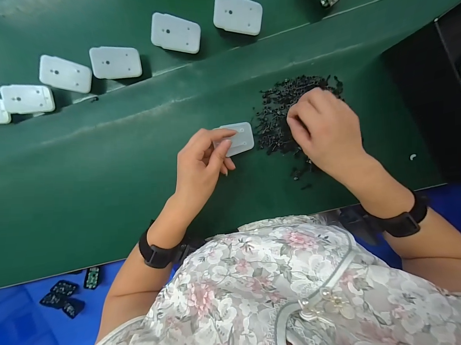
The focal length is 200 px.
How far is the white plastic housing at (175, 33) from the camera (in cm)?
29.7
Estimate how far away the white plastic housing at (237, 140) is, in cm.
31.0
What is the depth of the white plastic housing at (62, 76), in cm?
32.0
